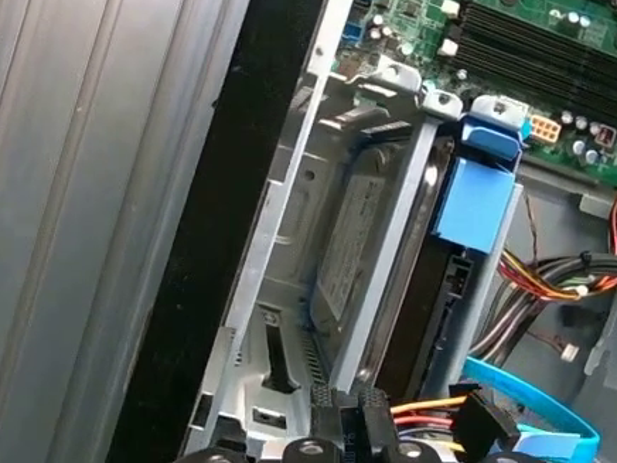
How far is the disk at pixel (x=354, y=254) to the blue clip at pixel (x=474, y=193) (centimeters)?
7.8cm.
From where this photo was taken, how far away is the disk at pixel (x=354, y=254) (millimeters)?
248mm.
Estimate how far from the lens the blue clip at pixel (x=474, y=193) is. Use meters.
0.181m.
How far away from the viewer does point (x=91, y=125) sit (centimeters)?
32.3cm.
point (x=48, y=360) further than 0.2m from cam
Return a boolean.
True
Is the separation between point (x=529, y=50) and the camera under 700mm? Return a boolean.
True
